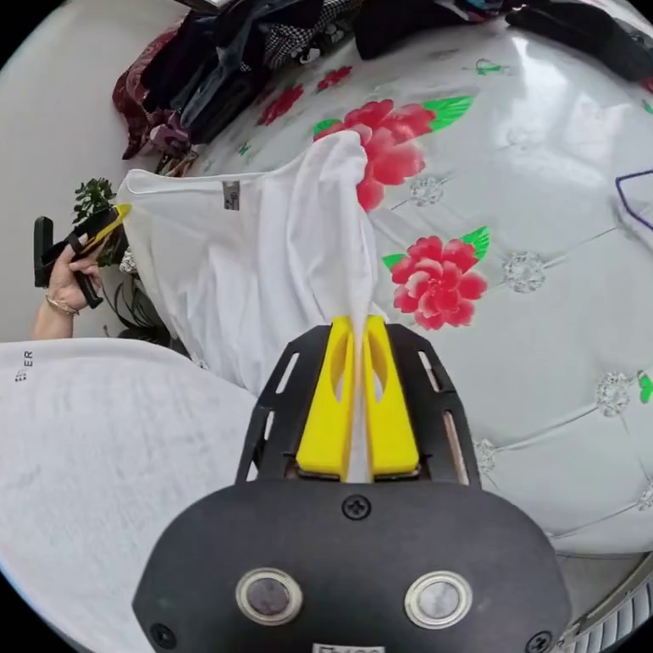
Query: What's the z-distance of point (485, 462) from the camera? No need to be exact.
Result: 0.12m
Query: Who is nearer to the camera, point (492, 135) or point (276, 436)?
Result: point (276, 436)
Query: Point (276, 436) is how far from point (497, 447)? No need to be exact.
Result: 0.14m
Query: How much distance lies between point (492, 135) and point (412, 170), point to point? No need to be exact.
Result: 0.08m
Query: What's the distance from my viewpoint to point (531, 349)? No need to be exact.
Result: 0.12m
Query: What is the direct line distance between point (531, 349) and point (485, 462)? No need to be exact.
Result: 0.08m
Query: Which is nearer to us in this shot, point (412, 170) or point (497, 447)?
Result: point (497, 447)
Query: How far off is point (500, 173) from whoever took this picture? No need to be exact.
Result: 0.13m
